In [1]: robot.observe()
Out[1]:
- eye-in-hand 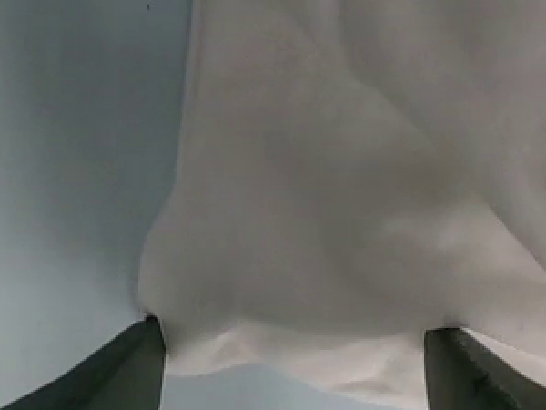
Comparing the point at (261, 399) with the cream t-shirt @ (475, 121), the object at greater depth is the point at (261, 399).
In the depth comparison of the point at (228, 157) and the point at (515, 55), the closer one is the point at (515, 55).
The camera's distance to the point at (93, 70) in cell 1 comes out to 0.14 m.
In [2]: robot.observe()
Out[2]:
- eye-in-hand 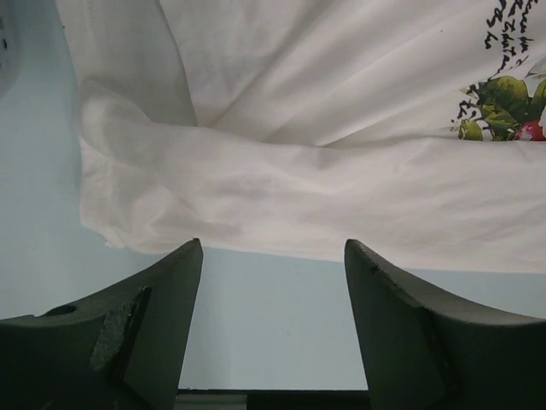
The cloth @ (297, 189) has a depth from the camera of 0.23 m.
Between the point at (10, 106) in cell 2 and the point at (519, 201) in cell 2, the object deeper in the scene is the point at (519, 201) in cell 2.
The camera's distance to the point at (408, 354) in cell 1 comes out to 0.15 m.
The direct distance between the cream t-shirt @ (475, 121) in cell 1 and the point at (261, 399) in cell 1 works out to 0.09 m.
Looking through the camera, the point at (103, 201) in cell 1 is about 0.15 m away.
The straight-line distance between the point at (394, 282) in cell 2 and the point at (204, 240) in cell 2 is 0.20 m.
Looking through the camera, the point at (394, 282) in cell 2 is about 0.09 m away.
